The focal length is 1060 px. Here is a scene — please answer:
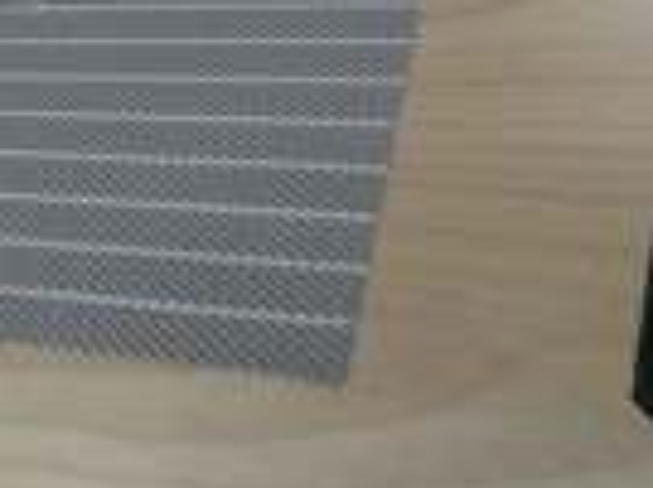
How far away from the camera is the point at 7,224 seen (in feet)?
0.793

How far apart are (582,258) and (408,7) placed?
0.082m

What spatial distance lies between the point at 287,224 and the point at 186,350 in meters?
0.035

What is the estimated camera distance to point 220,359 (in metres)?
0.211

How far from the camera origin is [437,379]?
7.92 inches

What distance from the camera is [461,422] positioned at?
0.195m

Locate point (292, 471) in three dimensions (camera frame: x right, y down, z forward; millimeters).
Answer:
(-7, 41, 196)

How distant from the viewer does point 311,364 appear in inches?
8.16

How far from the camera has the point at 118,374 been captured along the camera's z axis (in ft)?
0.702

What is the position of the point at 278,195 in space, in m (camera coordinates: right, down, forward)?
(-0.011, -0.011, 0.232)

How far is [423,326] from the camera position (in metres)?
0.208

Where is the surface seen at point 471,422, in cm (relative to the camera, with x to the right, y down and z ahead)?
(2.5, 3.2, 19.5)

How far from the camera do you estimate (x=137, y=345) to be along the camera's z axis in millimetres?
217

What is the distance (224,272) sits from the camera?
0.223m

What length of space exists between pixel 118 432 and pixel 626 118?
0.403 ft

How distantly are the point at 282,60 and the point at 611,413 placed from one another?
11.4 cm
